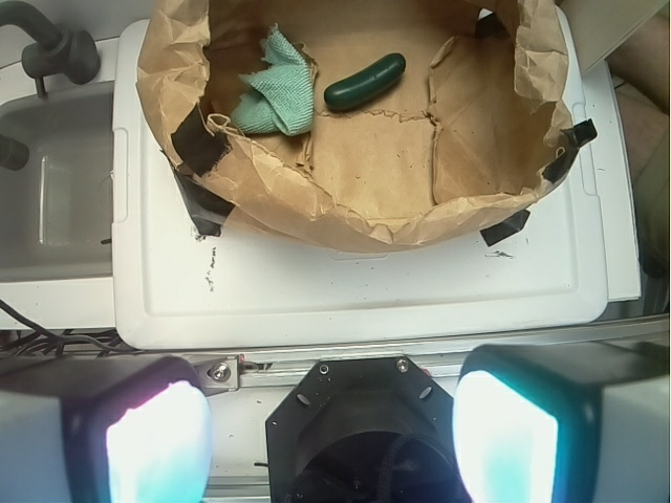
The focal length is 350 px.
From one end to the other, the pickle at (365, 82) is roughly 7 cm.
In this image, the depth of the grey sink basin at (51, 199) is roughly 30 cm.
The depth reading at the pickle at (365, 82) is 27 cm.
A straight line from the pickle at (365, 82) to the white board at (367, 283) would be 16 cm long.
